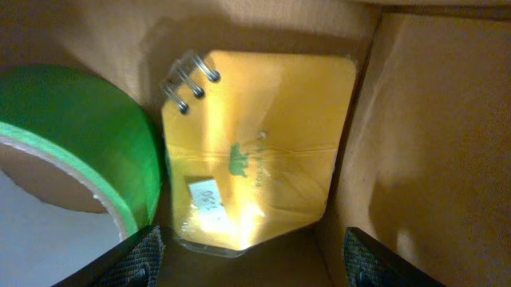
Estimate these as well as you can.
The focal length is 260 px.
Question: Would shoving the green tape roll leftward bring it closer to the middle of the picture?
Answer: No

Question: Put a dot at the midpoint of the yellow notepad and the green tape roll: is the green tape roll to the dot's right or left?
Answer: Left

